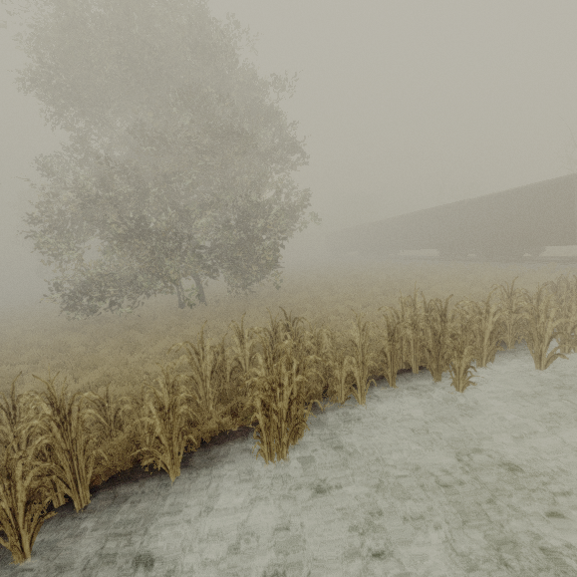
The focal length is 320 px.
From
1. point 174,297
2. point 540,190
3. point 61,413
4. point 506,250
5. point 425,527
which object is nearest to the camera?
point 425,527

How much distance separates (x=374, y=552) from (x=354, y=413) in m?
2.90

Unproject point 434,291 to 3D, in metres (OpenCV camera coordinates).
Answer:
(7.06, 0.13, 15.36)

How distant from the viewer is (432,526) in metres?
4.23

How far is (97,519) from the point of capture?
15.4ft

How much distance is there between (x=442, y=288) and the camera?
670 inches

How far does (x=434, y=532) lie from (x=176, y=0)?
912 inches

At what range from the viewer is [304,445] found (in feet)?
19.2

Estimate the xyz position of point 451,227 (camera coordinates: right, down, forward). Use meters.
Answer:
(13.59, -5.07, 26.36)

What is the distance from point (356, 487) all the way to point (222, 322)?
1148 centimetres

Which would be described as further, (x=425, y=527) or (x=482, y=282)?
(x=482, y=282)

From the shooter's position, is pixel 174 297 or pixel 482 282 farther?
pixel 174 297

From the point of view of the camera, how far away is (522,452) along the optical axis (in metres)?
5.30

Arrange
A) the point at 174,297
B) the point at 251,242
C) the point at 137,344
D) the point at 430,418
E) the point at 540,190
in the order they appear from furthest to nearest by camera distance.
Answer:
1. the point at 174,297
2. the point at 540,190
3. the point at 251,242
4. the point at 137,344
5. the point at 430,418

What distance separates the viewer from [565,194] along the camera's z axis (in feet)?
56.1

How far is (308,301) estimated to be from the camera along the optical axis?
16757mm

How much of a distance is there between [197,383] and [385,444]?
12.5ft

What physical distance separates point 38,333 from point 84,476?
51.2 feet

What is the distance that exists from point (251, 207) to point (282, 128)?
5.72 m

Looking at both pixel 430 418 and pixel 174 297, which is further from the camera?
pixel 174 297

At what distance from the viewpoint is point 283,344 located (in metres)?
6.02

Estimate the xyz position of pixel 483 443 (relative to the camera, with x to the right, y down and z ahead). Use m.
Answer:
(3.38, 2.68, 5.58)
